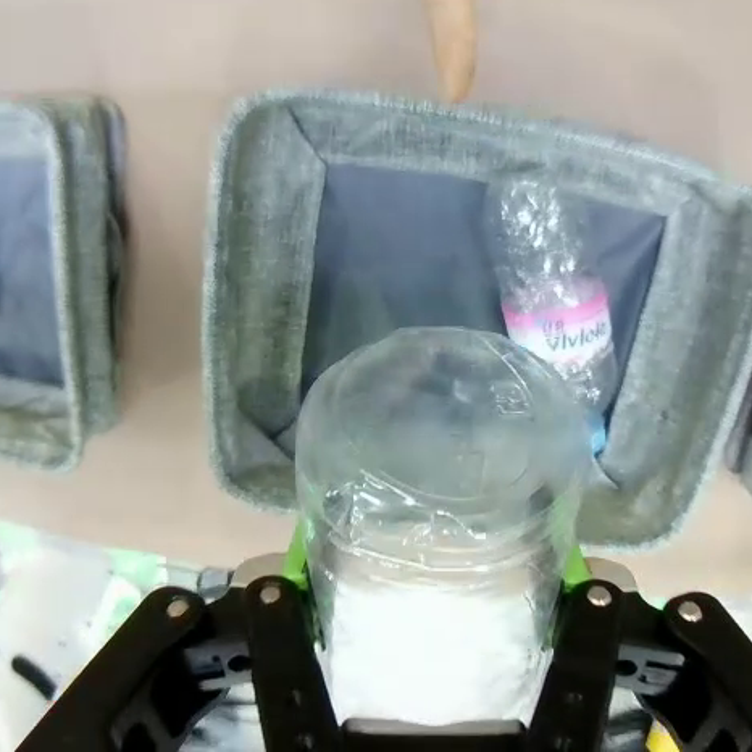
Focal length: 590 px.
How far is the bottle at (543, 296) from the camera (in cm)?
32.3
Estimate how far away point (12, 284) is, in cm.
33.6
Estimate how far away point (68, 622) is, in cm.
51.5
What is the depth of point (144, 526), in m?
0.422
